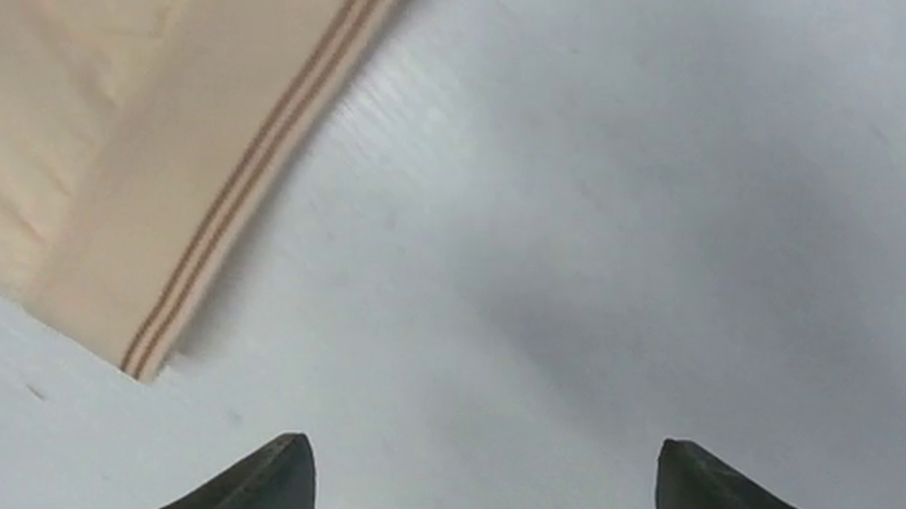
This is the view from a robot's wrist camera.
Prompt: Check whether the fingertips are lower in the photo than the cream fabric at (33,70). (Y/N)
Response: Y.

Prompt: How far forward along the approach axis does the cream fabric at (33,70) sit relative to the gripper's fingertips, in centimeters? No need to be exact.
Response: Looks like 9 cm.

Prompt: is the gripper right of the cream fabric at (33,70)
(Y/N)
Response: Y

